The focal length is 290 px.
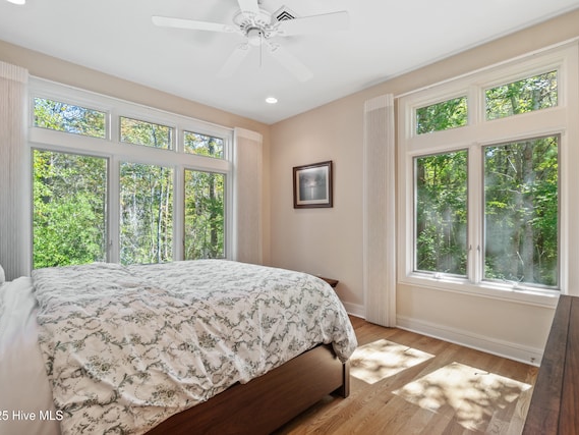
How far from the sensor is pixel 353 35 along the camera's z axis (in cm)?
259

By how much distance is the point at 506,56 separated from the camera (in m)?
2.59

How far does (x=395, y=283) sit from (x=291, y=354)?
2053 millimetres

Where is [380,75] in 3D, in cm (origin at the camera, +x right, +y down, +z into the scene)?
(107, -167, 334)

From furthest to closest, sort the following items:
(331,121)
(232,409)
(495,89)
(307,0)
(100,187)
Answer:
(331,121) > (100,187) > (495,89) > (307,0) > (232,409)

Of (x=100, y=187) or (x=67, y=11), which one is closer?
(x=67, y=11)

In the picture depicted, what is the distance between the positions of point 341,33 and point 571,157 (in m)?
2.20

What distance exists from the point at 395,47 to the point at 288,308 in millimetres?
2671

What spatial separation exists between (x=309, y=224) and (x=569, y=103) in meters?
3.05

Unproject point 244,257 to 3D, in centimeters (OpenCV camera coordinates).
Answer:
(-69, 62, 445)

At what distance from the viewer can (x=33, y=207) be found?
2.97 meters

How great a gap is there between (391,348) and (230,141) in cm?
359

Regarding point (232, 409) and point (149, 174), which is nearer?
point (232, 409)

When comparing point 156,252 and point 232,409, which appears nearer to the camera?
point 232,409

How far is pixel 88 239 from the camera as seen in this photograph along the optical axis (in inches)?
128

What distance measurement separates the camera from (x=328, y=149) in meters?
4.10

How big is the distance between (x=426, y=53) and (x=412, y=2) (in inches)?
32.4

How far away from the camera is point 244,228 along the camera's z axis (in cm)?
447

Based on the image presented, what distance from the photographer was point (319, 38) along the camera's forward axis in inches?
104

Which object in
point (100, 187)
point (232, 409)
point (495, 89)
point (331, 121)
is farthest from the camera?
point (331, 121)

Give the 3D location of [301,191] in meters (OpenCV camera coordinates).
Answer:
(0.20, -0.41, 4.45)

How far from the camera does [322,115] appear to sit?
13.7 ft

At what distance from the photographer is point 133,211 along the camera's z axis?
3.57 m
